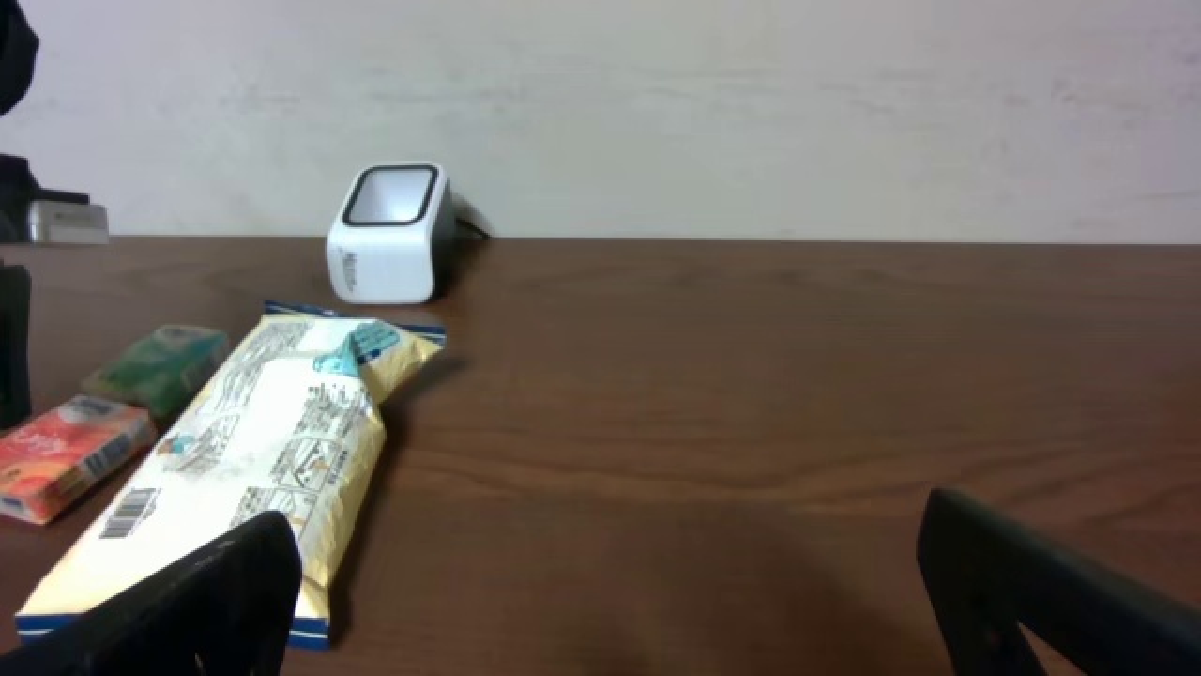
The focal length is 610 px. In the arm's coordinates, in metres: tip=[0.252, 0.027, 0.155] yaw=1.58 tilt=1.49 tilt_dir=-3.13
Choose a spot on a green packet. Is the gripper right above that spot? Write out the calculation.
Green packet: at (156, 376)
Going straight down, the gripper lands: below the image
Offset right in the image ≈ -0.286 m
Offset up in the image ≈ 0.254 m
Image right, in the arm's axes = (cos(yaw), sin(yaw)) = (cos(1.58), sin(1.58)) = (-0.009, 1.000)
Image up, in the arm's axes = (-sin(yaw), cos(yaw)) = (-1.000, -0.009)
Move = offset right * image right + offset up * image up = -0.286 * (-0.009, 1.000) + 0.254 * (-1.000, -0.009) = (-0.251, -0.288) m
Target = tip + move = (0.252, 0.027) + (-0.251, -0.288) = (0.001, -0.261) m
Distance to move = sqrt((-0.251)^2 + (-0.288)^2) = 0.382 m
Lined up (within 0.02 m)? 0.382 >= 0.02, so no
